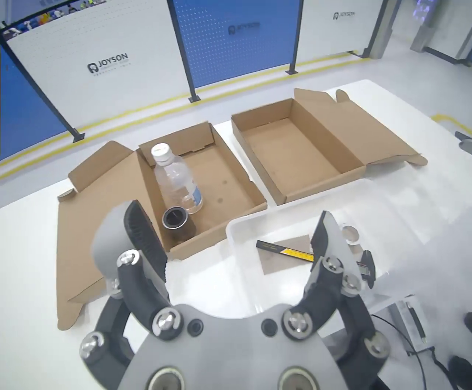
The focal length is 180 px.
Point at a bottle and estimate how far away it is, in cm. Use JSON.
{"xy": [179, 190], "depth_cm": 34.1}
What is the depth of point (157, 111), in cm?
214.9
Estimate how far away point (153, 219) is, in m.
0.356
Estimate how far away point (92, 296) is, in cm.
31.9
